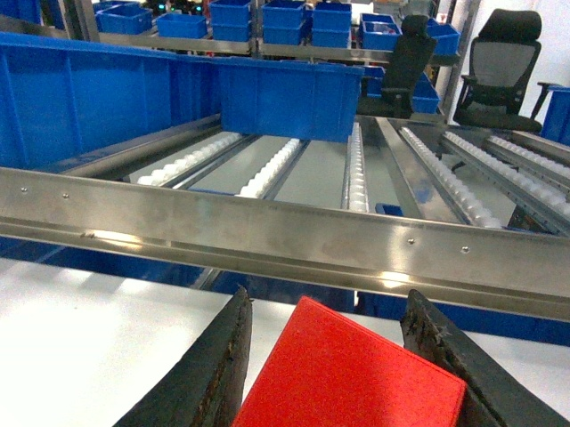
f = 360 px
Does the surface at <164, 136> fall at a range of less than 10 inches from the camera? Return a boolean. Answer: False
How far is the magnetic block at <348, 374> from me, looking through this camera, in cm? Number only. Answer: 6.9
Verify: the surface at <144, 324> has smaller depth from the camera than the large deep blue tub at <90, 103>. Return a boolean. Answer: True
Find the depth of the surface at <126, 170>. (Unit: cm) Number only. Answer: 57.8
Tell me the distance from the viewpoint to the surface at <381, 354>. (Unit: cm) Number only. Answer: 7.1
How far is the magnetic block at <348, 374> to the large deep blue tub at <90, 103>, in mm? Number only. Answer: 633
